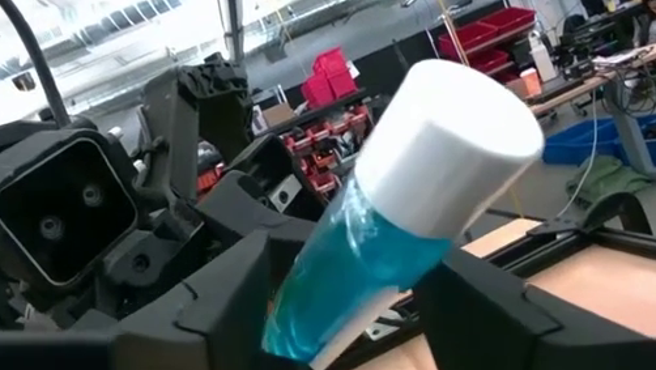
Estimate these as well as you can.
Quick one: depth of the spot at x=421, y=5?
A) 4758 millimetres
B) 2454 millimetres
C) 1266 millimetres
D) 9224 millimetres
A
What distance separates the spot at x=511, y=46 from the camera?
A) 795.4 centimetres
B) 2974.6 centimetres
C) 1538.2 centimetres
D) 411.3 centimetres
D
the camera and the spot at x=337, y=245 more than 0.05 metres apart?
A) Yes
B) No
A
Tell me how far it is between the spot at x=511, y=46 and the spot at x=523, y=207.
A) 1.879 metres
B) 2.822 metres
A
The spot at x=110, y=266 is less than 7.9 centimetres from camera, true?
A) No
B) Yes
A
